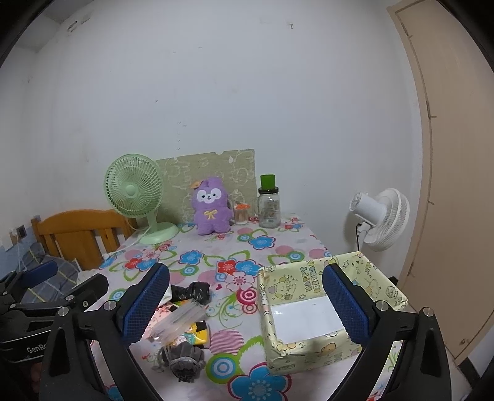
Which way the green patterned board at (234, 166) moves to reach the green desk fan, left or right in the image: left.
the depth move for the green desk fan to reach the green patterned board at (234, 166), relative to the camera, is farther
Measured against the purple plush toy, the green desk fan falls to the left in the image.
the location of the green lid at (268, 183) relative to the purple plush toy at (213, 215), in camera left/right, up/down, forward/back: 0.190 meters to the right, 0.110 meters up and 0.019 meters back
